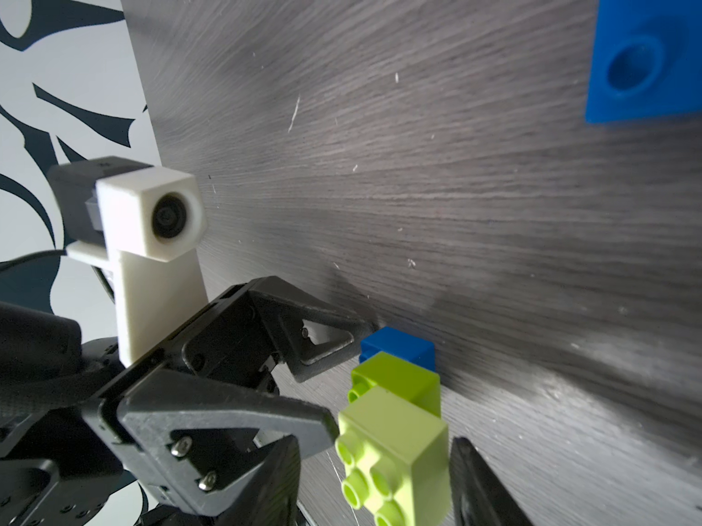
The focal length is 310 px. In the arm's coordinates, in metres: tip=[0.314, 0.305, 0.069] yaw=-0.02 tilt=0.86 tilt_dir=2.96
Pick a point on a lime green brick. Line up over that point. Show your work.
Lime green brick: pixel (386, 372)
Where the gripper would land: (384, 451)
Gap right in the picture ≈ -0.024 m
Gap up in the picture ≈ 0.004 m
Picture right, in the arm's axes = (cos(yaw), sin(yaw)) = (cos(-0.02), sin(-0.02)) = (1.000, -0.020)
Picture up, in the arm's axes = (-sin(yaw), cos(yaw)) = (0.020, 1.000)
Move = gap right × picture right + gap up × picture up = -0.024 × (1.000, -0.020) + 0.004 × (0.020, 1.000) = (-0.024, 0.004) m
Goal = tip + move = (0.314, 0.305) + (-0.024, 0.004) = (0.290, 0.309) m
Distance to move = √((-0.024)² + 0.004²) = 0.024 m
Lined up already (within 0.02 m)? 0.024 ≥ 0.02, so no
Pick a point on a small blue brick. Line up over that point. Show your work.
Small blue brick: pixel (389, 339)
Where the gripper would land: (384, 451)
Gap right in the picture ≈ -0.043 m
Gap up in the picture ≈ 0.002 m
Picture right, in the arm's axes = (cos(yaw), sin(yaw)) = (cos(-0.02), sin(-0.02)) = (1.000, -0.020)
Picture up, in the arm's axes = (-sin(yaw), cos(yaw)) = (0.020, 1.000)
Move = gap right × picture right + gap up × picture up = -0.043 × (1.000, -0.020) + 0.002 × (0.020, 1.000) = (-0.043, 0.003) m
Goal = tip + move = (0.314, 0.305) + (-0.043, 0.003) = (0.271, 0.308) m
Distance to move = √((-0.043)² + 0.003²) = 0.043 m
Lined up already (within 0.02 m)? 0.043 ≥ 0.02, so no
